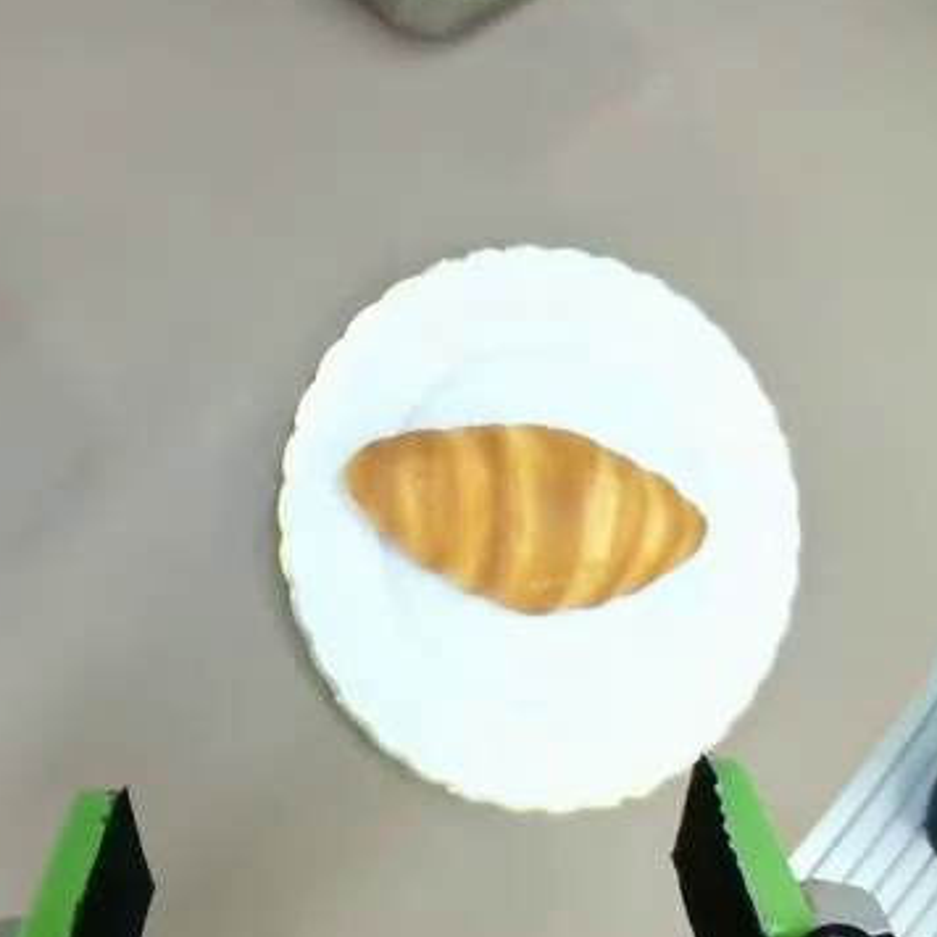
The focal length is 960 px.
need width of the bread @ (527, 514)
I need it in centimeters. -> 6.9
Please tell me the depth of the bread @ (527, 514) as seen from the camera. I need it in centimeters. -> 33.3
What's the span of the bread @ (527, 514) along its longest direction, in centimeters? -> 11.7
